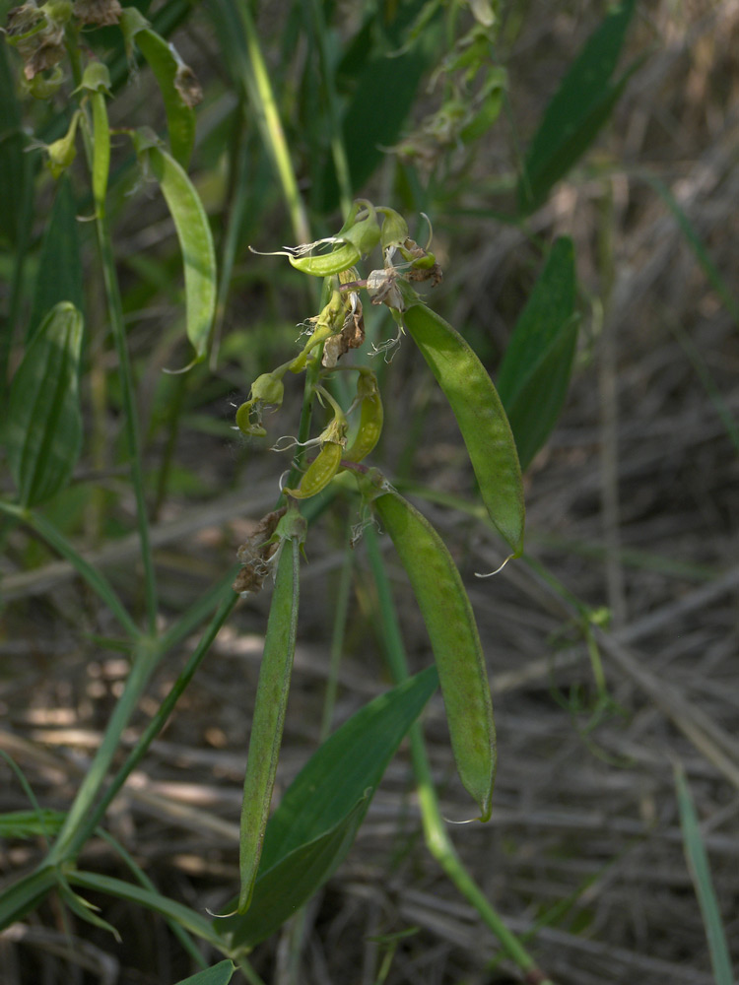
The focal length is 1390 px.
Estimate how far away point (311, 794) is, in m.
0.31
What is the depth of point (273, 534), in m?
0.26
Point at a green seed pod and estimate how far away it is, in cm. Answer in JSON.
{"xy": [448, 640], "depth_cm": 25.6}
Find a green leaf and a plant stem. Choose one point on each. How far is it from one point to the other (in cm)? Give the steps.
Green leaf: at (325, 809), depth: about 30.4 cm
Plant stem: at (128, 413), depth: about 31.9 cm
Offset across the image: about 9.8 cm
Depth offset = 31.9 - 30.4 = 1.5 cm
Straight-line distance = sqrt(offset across the image^2 + depth offset^2) = sqrt(9.8^2 + 1.5^2) = 9.9 cm
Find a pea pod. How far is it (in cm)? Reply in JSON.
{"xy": [270, 702], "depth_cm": 24.4}
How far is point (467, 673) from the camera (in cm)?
25.5
